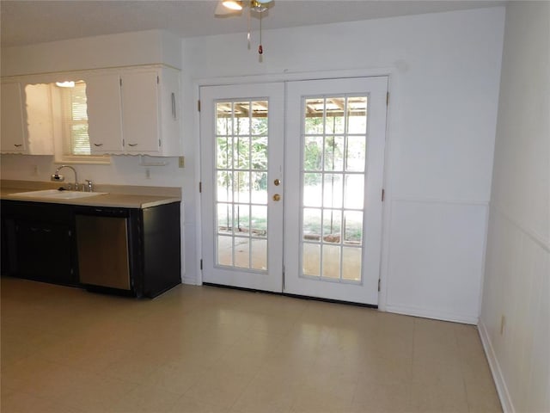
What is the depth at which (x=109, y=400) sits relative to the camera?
81.2 inches

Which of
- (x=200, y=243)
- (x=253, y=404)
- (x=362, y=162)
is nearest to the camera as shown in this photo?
(x=253, y=404)

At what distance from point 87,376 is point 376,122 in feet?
8.89

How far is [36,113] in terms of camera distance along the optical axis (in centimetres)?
413

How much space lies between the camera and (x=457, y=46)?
283 cm

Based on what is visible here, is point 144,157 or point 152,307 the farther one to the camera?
point 144,157

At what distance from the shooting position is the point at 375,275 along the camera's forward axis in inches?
128

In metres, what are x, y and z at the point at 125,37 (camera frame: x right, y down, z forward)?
(-1.35, -1.53, 3.44)

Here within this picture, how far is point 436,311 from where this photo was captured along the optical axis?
310cm

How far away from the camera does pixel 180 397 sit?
2.10m

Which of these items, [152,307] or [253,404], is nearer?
[253,404]

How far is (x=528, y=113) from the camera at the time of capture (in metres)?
2.00

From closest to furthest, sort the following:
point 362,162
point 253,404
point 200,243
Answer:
point 253,404 < point 362,162 < point 200,243

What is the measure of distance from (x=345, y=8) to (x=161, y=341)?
275 cm

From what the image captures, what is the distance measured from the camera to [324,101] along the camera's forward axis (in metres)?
3.22

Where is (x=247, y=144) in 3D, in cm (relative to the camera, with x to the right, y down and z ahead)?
(-25, -57, 350)

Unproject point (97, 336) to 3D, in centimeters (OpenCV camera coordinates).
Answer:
(-129, 95, 276)

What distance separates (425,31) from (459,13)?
25cm

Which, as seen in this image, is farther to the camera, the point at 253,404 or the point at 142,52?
the point at 142,52

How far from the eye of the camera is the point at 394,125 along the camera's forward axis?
3.04 meters

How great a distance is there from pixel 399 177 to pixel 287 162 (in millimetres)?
959

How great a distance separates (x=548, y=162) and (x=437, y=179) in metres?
1.36

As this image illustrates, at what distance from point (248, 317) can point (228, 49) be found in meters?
2.37
